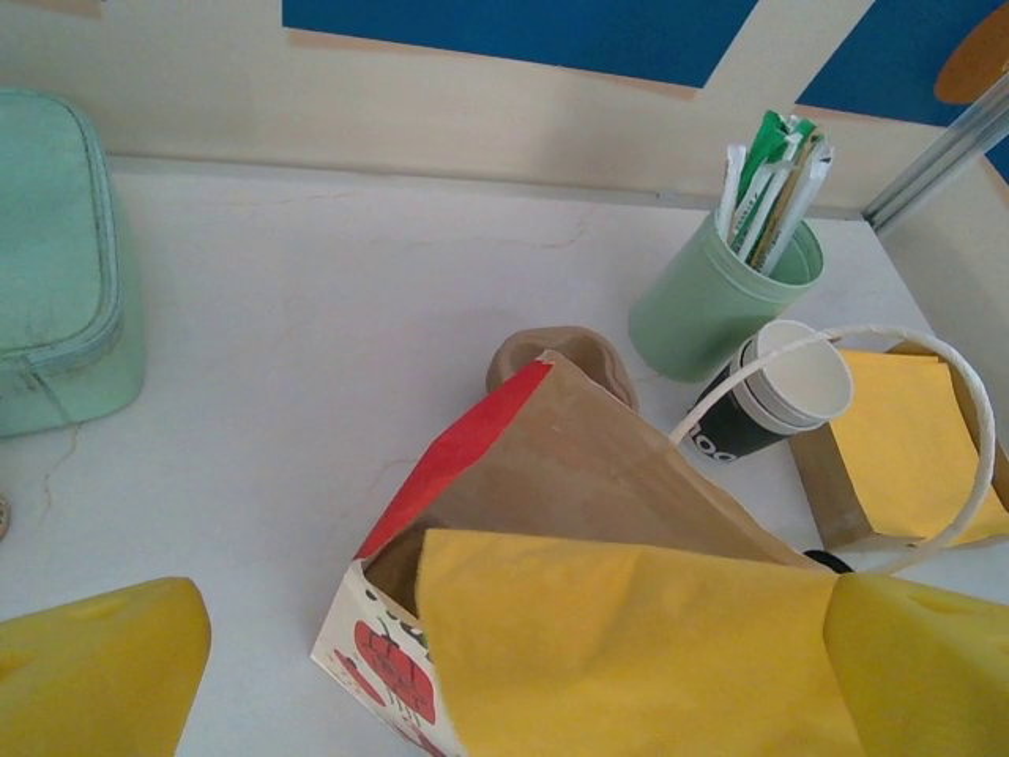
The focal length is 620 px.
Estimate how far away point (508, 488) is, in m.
0.235
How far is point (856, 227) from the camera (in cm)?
83.9
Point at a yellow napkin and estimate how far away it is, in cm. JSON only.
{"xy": [905, 445], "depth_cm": 60.4}
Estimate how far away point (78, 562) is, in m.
0.388
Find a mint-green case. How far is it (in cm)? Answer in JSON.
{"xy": [71, 324], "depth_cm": 37.0}
